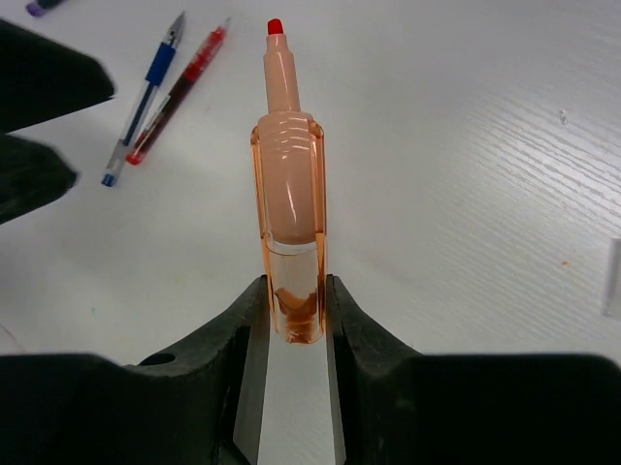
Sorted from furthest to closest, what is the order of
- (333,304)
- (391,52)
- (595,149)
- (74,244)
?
(74,244) → (391,52) → (595,149) → (333,304)

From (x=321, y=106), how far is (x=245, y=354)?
0.181m

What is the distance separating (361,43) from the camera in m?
0.224

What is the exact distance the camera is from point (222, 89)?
25.6 cm

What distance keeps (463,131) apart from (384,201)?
0.185 ft

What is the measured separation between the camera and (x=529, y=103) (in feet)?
0.644

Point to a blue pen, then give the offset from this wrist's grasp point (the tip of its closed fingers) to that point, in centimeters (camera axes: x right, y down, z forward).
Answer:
[144, 102], offset (-11.7, -11.6, 12.7)

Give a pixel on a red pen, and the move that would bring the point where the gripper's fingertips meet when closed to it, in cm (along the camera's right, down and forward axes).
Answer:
(179, 92), offset (-8.6, -11.8, 11.4)

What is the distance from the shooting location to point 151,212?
279 millimetres

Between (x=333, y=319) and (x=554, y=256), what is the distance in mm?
150

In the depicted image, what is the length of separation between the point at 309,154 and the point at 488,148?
0.389ft

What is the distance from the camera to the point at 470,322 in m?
0.209

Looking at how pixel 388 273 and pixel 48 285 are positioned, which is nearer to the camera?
pixel 388 273

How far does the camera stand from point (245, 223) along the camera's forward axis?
0.831ft

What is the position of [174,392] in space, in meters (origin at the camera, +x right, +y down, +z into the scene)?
(-0.017, 0.019, 0.046)

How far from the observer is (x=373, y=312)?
0.227m

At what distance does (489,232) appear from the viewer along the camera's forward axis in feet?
0.671

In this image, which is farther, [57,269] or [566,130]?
[57,269]

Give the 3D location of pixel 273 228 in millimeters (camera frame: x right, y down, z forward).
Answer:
(-14, -3, 138)

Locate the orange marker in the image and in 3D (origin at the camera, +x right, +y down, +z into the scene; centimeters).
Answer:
(289, 174), at (-0.8, -2.1, 13.5)
